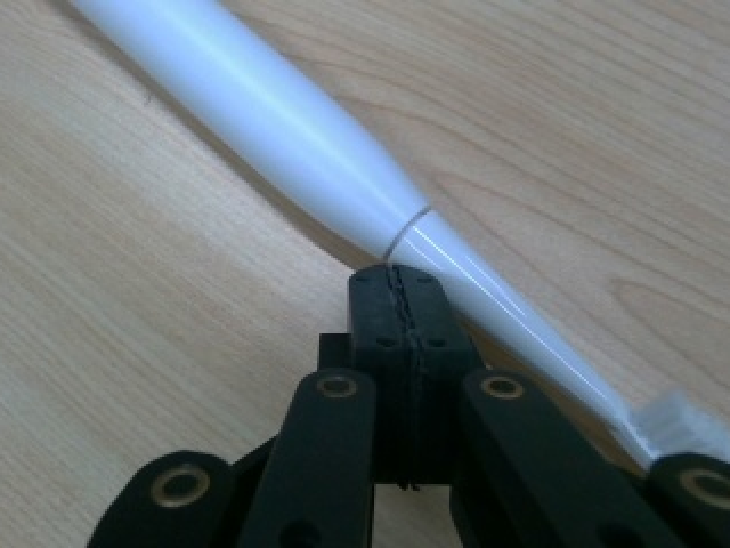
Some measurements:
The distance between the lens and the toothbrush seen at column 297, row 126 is 11 cm.
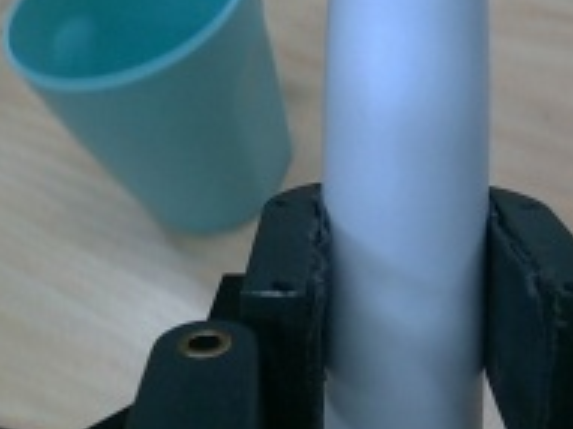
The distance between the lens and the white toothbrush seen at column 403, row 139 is 9 cm.
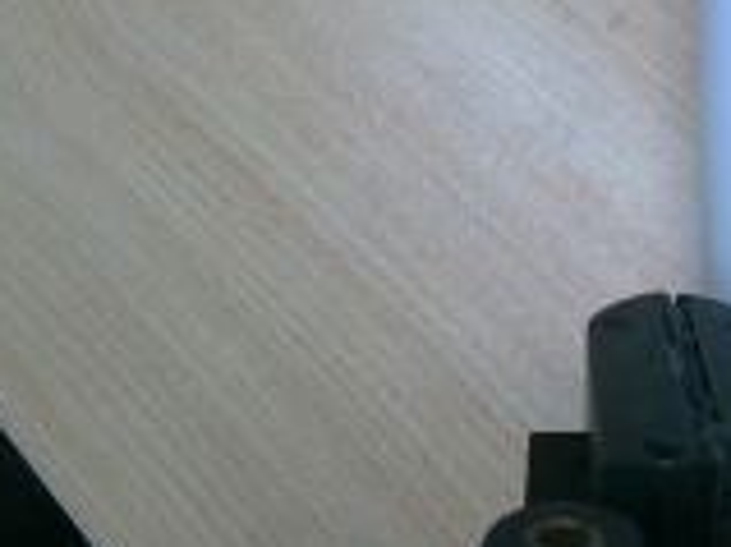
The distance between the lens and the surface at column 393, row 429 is 14 cm.
